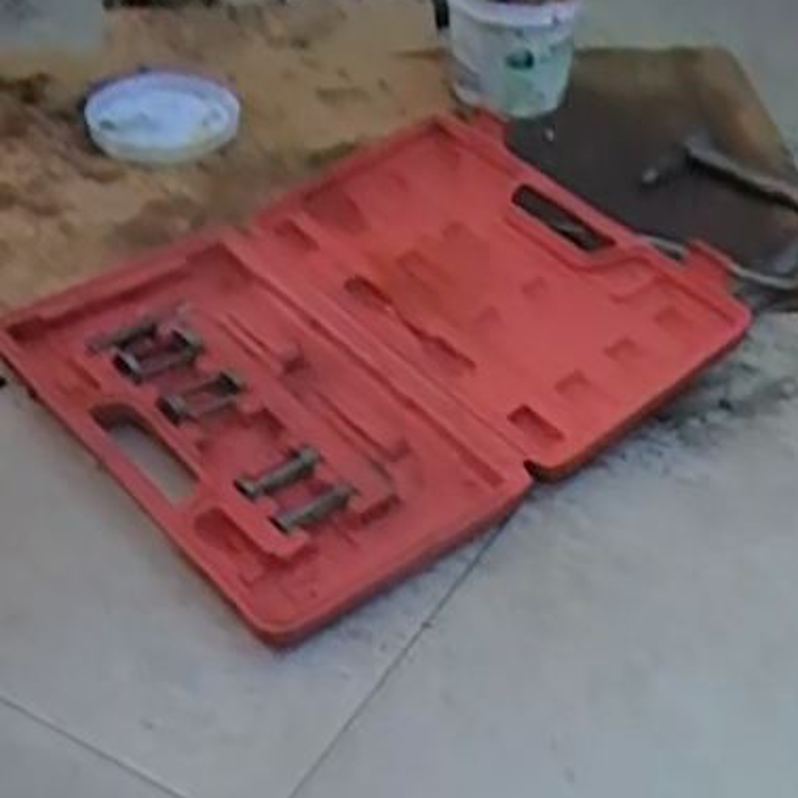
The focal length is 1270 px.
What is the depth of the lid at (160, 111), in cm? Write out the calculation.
Edges: (83, 116), (240, 116)
Real size ≈ 12.5 cm
Size in the image = 240 − 83 = 157 px
Depth = focal length × real size / size in the image = 1270 × 12.5 / 157 = 101.1 cm
